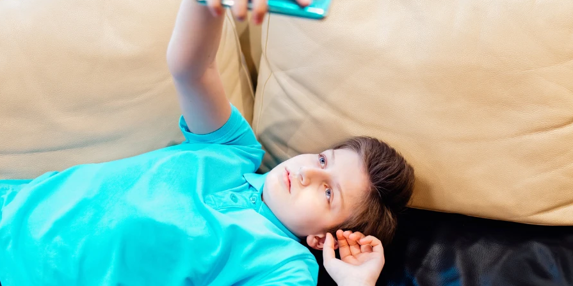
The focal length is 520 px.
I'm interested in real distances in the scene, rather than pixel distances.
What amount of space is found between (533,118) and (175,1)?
2.83 ft

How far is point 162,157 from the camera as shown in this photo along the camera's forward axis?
1.16 m

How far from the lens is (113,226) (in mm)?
1025

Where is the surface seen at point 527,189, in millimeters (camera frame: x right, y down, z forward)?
(556, 108, 1199)

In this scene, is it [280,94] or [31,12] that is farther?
[280,94]

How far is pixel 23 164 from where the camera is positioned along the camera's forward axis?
1170mm

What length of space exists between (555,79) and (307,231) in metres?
0.63

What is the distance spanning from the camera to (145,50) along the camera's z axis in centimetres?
122

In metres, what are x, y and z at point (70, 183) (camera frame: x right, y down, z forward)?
(-0.46, 0.09, 1.11)

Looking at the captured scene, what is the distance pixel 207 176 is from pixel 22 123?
0.42 metres

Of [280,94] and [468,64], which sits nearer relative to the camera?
[468,64]

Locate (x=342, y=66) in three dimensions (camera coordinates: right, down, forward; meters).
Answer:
(0.13, -0.18, 1.22)

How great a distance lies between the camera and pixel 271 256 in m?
1.08

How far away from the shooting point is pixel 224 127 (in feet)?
3.98

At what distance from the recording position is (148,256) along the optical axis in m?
1.04

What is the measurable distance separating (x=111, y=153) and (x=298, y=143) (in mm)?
456

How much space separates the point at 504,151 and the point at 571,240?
28 cm

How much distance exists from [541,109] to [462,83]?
18 cm

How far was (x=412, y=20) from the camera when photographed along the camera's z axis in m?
1.17

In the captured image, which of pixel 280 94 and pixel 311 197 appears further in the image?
pixel 280 94

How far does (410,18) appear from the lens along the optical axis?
3.85ft
